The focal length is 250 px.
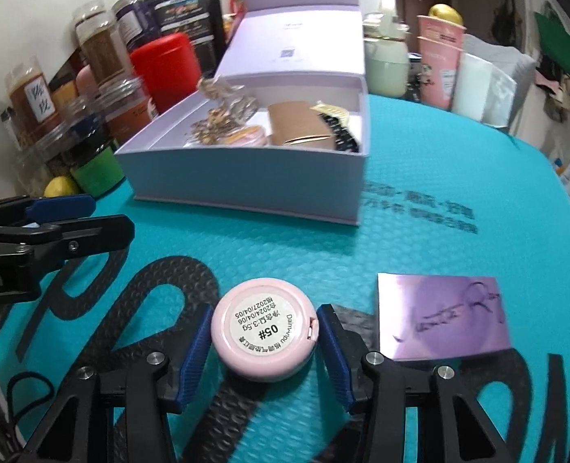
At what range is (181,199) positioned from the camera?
0.213 m

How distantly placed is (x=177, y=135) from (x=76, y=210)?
0.171m

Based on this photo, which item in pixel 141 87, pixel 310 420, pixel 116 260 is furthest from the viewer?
pixel 141 87

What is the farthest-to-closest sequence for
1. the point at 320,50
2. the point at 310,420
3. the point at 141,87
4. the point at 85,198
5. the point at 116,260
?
the point at 320,50
the point at 141,87
the point at 116,260
the point at 85,198
the point at 310,420

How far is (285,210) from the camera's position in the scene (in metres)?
0.189

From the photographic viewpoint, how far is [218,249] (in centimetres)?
17.5

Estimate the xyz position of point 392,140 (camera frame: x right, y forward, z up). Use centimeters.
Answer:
(12.5, 26.0, 10.5)

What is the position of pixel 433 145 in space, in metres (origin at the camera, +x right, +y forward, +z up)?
(0.180, 0.252, 0.104)

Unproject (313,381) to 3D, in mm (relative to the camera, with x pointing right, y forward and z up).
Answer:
(16, 112, -76)

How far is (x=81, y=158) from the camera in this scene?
0.208 metres

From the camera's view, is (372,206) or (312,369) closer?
(312,369)

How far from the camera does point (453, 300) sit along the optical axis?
11.5cm

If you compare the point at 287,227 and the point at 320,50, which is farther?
the point at 320,50

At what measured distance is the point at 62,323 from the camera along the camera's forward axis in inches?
5.22

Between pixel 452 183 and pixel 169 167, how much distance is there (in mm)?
263

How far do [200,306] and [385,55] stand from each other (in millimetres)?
434

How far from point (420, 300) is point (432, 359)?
0.034 metres

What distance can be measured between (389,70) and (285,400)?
455 millimetres

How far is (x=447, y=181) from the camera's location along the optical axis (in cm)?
20.9

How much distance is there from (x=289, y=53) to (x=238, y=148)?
259 mm

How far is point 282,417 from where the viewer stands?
0.099 metres

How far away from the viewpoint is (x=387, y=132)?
0.273 m

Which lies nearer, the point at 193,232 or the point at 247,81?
the point at 193,232
